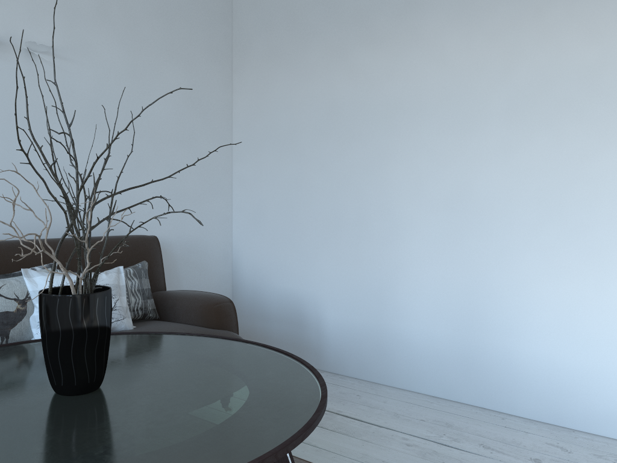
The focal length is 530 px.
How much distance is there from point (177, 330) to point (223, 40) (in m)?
2.09

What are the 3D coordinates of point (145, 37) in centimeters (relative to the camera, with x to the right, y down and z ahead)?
(-93, -116, 304)

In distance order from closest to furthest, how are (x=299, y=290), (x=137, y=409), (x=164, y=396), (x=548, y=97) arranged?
(x=137, y=409) < (x=164, y=396) < (x=548, y=97) < (x=299, y=290)

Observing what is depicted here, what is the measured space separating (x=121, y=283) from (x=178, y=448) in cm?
146

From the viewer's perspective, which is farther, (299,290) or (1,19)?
(299,290)

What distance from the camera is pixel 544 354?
8.15 ft

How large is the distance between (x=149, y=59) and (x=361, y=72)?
1.22 metres

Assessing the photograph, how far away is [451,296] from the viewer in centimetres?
274

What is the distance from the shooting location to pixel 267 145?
11.3 feet

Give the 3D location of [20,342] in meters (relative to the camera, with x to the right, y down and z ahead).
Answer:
(-1.03, 0.36, 1.91)

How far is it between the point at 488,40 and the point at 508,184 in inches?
27.7

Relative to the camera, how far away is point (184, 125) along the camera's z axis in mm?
3295

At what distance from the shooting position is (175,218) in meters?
3.27

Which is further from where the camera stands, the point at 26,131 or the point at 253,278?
the point at 253,278

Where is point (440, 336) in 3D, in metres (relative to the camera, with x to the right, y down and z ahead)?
(0.69, 0.49, 2.79)

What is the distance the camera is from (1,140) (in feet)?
8.05

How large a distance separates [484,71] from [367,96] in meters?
0.66

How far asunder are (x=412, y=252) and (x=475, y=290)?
0.39 m

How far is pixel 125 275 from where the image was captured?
2.51 m

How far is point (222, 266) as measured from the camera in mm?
3603

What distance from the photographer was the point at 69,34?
269 centimetres

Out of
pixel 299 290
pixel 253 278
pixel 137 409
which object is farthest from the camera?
pixel 253 278
